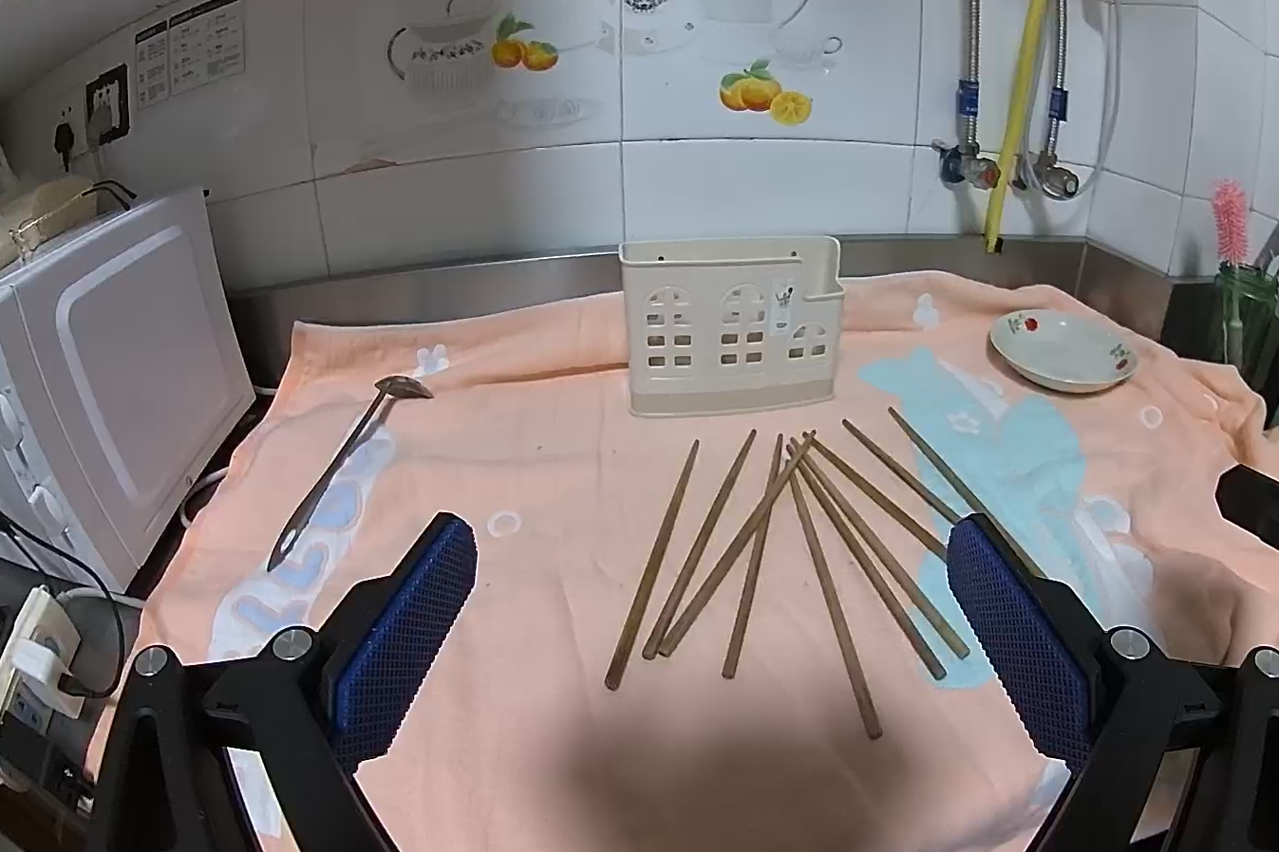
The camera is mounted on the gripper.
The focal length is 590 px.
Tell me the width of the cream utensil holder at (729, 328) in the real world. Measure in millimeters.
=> It measures about 188 mm.
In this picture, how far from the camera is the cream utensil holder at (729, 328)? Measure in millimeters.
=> Close to 486 mm.
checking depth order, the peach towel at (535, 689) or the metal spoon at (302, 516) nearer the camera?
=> The peach towel is nearer the lens.
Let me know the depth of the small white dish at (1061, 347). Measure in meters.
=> I'd say 0.618 m.
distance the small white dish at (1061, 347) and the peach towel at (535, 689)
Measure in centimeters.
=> Roughly 65.3 cm in a straight line.
